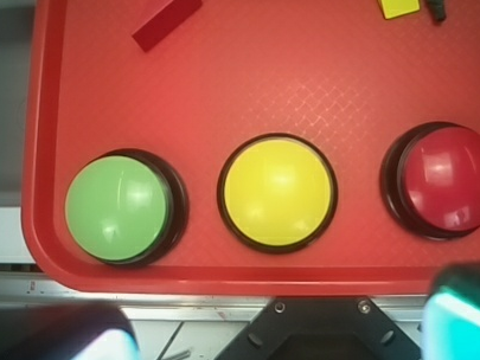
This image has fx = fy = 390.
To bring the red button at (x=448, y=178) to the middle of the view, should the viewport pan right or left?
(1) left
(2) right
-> 2
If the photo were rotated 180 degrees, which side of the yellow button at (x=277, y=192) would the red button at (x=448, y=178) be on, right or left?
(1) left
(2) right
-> 1
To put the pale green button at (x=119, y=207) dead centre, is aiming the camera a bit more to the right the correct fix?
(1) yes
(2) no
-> 2
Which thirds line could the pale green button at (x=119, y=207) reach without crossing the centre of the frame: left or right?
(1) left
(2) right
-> 1
